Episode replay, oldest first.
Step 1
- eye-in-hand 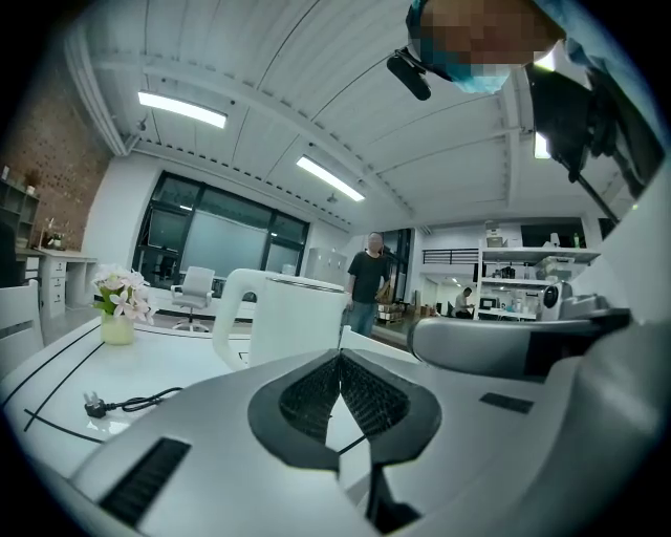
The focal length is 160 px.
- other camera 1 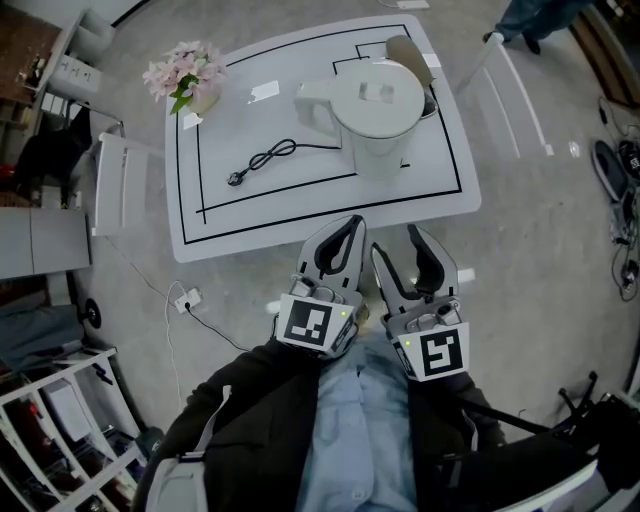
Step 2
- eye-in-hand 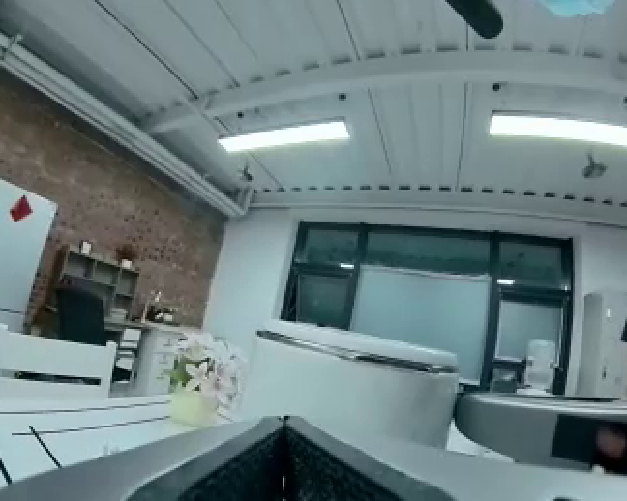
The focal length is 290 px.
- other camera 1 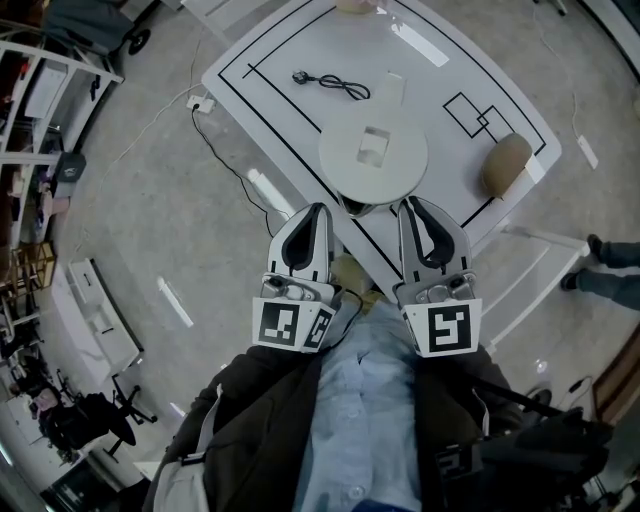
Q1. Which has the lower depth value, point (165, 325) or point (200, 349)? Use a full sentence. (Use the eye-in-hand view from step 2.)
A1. Of point (165, 325) and point (200, 349), nearest the camera position is point (200, 349).

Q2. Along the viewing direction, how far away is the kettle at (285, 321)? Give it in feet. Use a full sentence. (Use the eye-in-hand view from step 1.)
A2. In camera coordinates, the kettle at (285, 321) has a depth of 0.6 feet.

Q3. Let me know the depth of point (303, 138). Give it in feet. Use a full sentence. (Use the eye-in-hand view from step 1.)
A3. The image puts point (303, 138) at a depth of 5.7 feet.

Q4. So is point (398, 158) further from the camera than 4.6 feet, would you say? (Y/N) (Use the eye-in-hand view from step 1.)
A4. Y

